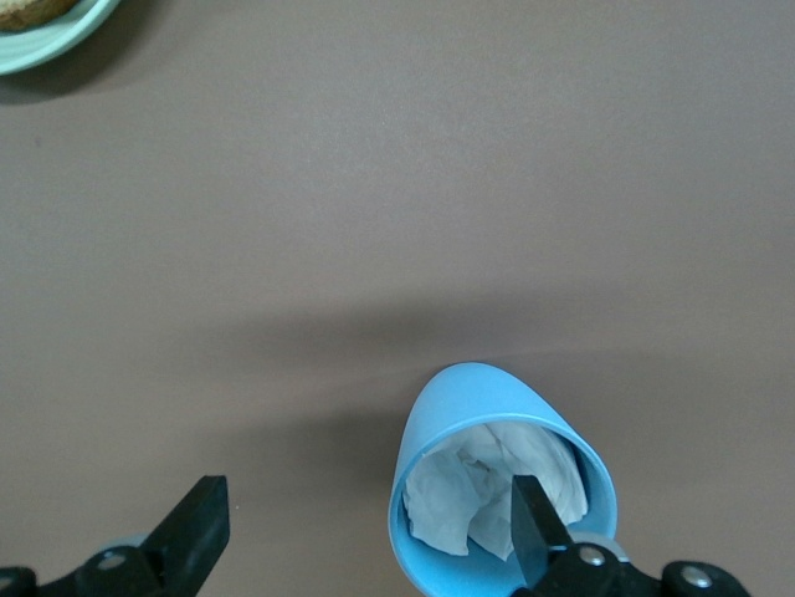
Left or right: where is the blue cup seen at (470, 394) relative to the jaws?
right

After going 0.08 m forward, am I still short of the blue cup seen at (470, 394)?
no

